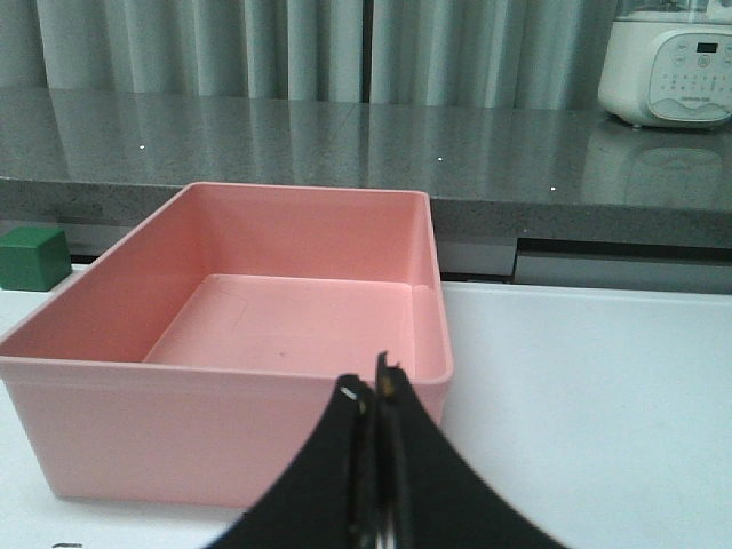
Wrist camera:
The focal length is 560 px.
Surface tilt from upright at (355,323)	89°
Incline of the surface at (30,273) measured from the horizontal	89°
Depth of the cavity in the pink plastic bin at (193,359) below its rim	9.8 cm
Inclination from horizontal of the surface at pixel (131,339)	87°
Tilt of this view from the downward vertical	64°
